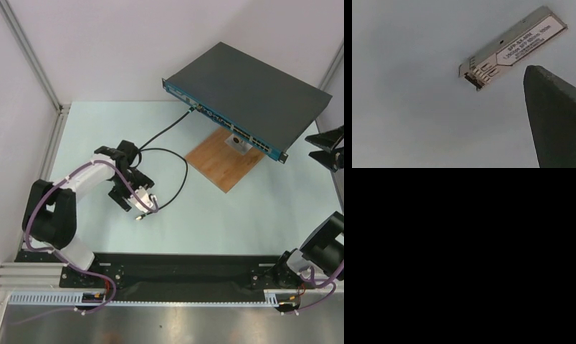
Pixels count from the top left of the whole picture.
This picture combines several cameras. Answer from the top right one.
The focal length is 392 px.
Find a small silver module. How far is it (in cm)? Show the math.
Pixel: (514, 49)
Endpoints: (466, 79), (556, 15)
Size in the image = √((556 − 466)² + (79 − 15)²) = 110 px
Actual size ≈ 5.5 cm
Depth = focal length × actual size ÷ size in the image = 392 × 5.5 ÷ 110 = 19.6 cm
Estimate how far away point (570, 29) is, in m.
0.181
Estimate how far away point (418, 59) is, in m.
0.205
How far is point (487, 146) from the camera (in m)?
0.241
